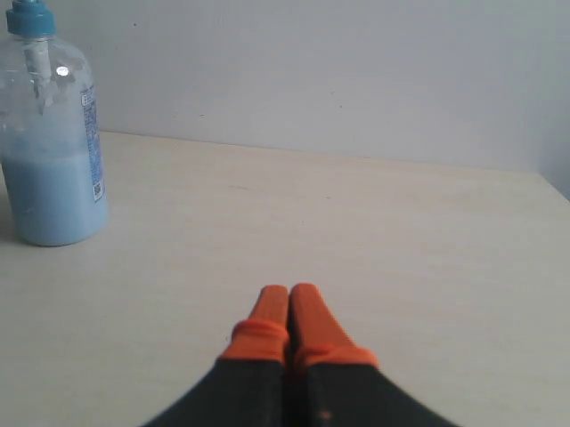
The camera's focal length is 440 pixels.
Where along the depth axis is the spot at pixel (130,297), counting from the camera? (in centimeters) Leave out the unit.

39.1

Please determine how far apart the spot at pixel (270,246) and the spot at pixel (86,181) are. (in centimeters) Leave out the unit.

19.5

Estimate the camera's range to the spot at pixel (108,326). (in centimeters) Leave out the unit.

36.1

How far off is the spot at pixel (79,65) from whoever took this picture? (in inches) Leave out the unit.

15.5

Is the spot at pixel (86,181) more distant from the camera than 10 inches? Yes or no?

yes

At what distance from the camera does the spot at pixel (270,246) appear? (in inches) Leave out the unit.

18.8

